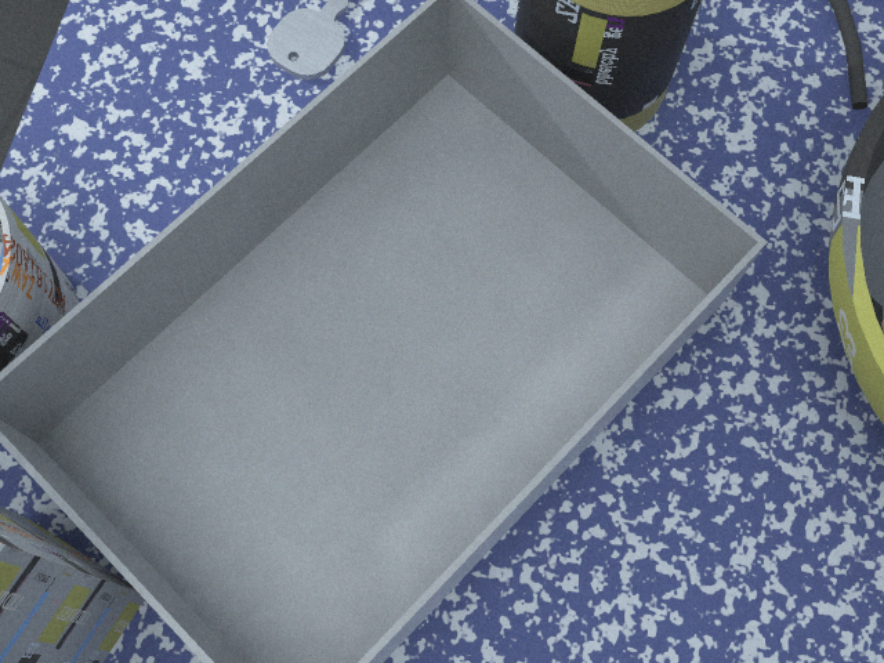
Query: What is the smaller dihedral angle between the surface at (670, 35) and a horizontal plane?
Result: Around 90 degrees
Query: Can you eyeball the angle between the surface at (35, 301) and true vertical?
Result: Around 1 degree
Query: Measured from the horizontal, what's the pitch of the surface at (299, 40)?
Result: Around 0 degrees
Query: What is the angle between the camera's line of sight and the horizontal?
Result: Around 71 degrees
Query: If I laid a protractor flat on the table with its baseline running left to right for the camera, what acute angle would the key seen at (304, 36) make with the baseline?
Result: Around 56 degrees
